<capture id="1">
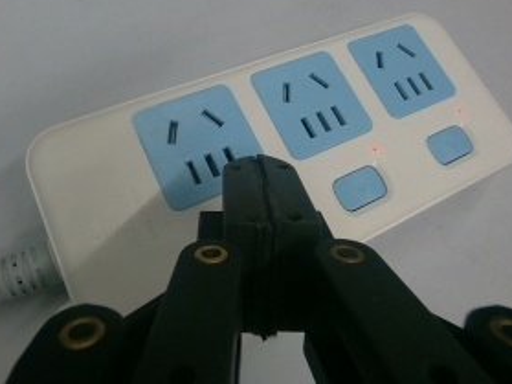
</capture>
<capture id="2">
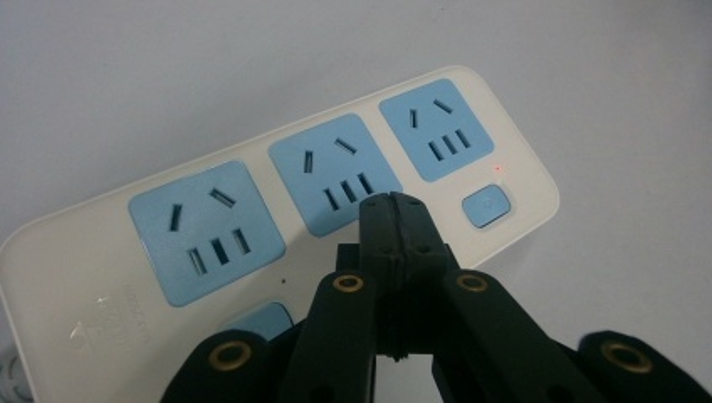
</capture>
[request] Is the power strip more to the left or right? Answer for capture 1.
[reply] right
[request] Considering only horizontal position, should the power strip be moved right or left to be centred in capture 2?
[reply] right
